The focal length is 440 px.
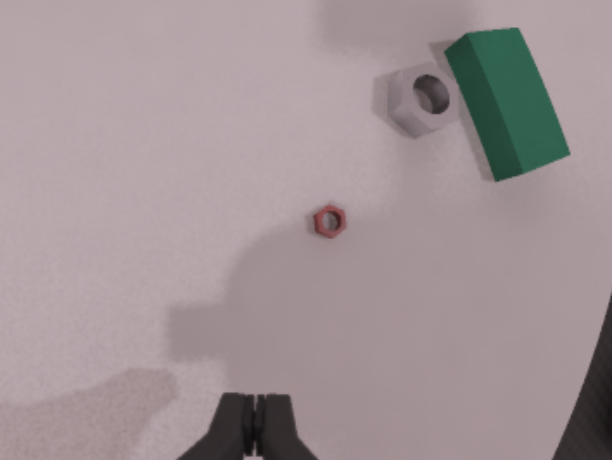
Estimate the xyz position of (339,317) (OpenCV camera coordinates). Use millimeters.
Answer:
(15, 39, 195)

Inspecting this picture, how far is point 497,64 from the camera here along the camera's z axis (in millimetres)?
205

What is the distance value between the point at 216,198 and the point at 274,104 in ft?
0.17

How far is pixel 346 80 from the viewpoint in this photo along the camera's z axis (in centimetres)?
20.7

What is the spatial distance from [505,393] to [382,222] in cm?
12.1

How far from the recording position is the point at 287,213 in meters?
0.19

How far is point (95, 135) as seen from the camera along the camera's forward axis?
17.4 centimetres

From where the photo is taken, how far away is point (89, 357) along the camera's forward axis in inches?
6.50

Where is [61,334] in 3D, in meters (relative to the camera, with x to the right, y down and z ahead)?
(-0.104, 0.044, 0.163)

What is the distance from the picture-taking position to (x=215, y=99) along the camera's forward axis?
0.19 metres

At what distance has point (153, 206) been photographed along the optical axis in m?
0.18

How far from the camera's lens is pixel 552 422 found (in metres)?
0.22
